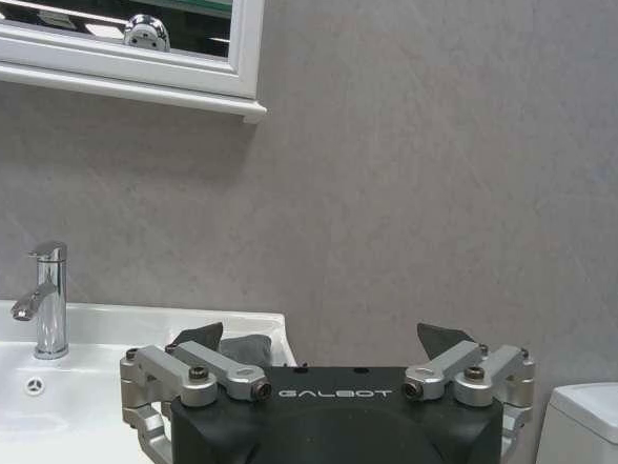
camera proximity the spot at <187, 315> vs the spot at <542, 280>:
spot at <187, 315>
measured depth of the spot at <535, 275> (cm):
94.8
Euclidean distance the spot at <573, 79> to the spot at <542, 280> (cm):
45.0
